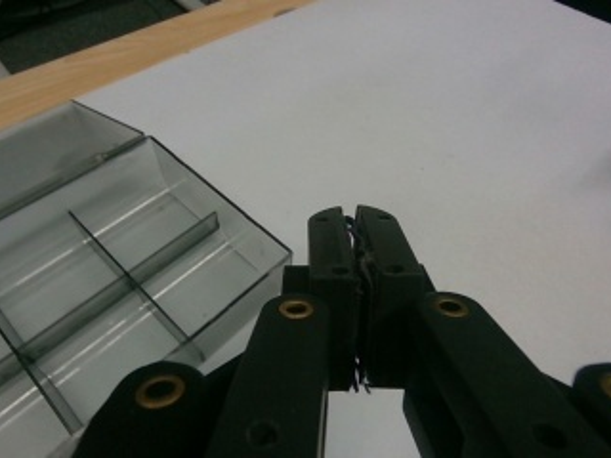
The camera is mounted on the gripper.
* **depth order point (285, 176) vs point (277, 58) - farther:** Point (277, 58)
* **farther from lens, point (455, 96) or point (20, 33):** Point (20, 33)
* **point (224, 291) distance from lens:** 9 in
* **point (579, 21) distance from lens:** 18 in
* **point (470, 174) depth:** 12 in
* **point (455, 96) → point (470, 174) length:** 4 in
